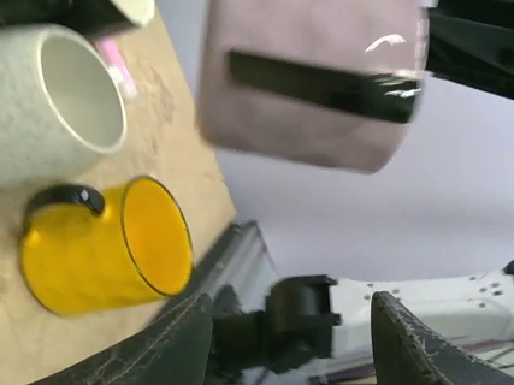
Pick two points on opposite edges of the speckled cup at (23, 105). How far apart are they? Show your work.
Real size ≈ 8.9 cm
Edges: (8, 29), (40, 184)
Apparent size = √((40 − 8)² + (184 − 29)²) = 158 px
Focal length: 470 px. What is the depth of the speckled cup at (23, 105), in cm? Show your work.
Distance from the camera = focal length × real size / apparent size = 470 × 8.9 / 158 = 26.5 cm
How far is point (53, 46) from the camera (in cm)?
28.4
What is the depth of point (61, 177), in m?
0.290
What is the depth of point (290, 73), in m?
0.167
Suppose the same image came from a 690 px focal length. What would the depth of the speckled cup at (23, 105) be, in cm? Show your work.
Distance from the camera = focal length × real size / apparent size = 690 × 8.9 / 158 = 38.9 cm
